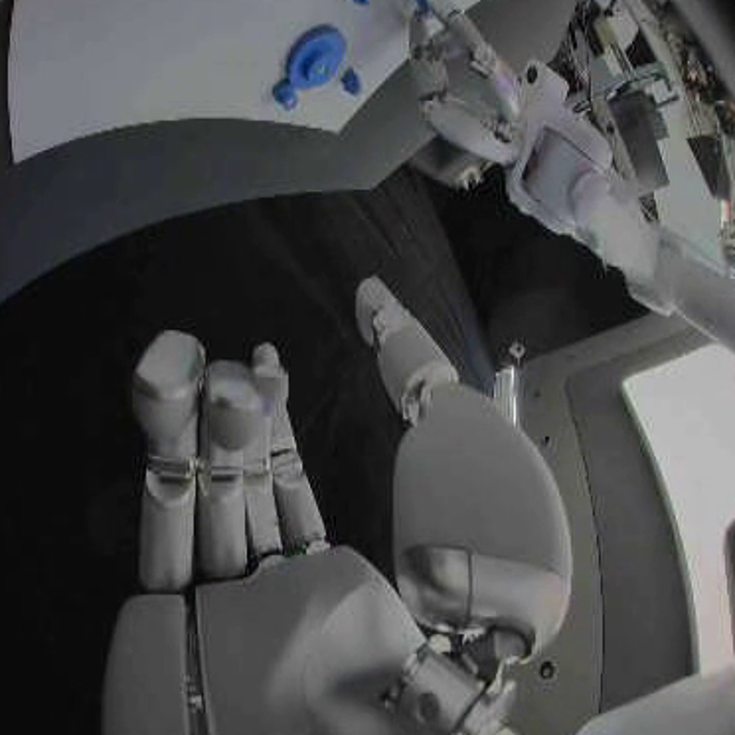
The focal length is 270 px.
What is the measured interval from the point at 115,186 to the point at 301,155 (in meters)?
0.28

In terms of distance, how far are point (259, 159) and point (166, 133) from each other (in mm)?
160

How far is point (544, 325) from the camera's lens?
3.59 meters

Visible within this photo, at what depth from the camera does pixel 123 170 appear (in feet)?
0.48

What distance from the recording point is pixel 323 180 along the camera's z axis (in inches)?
20.40

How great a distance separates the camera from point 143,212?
20.7 cm

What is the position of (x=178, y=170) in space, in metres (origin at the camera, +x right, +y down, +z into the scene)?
(-0.187, -0.171, 0.206)

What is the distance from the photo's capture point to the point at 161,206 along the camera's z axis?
0.740 feet

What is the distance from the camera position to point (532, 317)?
3.62 meters

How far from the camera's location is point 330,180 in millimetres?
546

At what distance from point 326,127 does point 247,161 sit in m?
0.12

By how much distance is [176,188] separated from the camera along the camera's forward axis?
225 mm

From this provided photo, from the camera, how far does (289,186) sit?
442mm

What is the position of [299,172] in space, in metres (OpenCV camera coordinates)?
(-0.111, -0.278, 0.418)

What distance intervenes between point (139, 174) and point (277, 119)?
159 millimetres

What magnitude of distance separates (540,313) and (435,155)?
3024 mm

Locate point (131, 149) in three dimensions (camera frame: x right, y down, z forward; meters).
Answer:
(-0.185, -0.152, 0.137)
